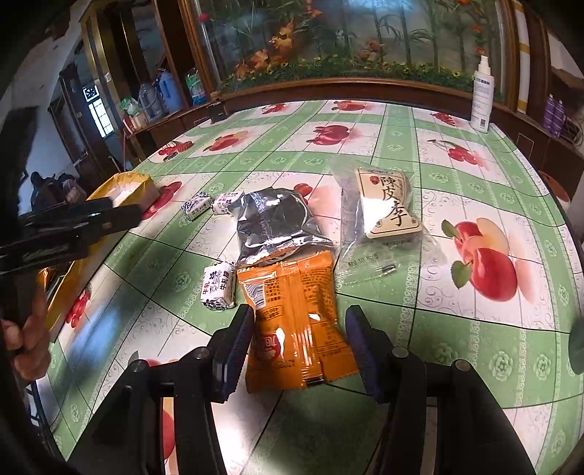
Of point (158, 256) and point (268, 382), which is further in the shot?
point (158, 256)

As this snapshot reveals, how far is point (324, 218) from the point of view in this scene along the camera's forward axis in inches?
7.52

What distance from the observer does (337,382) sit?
10.7 centimetres

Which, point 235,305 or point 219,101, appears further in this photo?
point 219,101

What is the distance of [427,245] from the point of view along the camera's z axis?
6.01 inches

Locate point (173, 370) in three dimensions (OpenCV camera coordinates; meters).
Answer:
(-0.047, 0.045, 0.066)

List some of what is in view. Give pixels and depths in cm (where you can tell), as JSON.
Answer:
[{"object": "orange snack packet", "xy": [295, 321], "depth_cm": 12.2}, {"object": "beige label", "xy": [383, 208], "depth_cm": 13.8}, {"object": "white spray bottle", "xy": [482, 98]}, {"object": "silver foil bag", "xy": [277, 223], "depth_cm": 16.0}]

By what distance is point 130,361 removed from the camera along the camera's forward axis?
0.127 metres

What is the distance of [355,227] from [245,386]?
0.408 ft

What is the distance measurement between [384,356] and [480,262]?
129 mm

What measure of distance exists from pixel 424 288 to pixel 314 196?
132mm

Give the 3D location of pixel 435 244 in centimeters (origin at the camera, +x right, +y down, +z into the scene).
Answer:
(10.7, -0.5, 15.2)

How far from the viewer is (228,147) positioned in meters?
0.357

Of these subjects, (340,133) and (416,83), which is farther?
(416,83)

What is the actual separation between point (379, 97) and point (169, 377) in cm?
122.8

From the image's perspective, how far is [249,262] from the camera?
0.152 m

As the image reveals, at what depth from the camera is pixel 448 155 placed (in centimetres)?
23.7

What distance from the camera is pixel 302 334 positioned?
0.117m
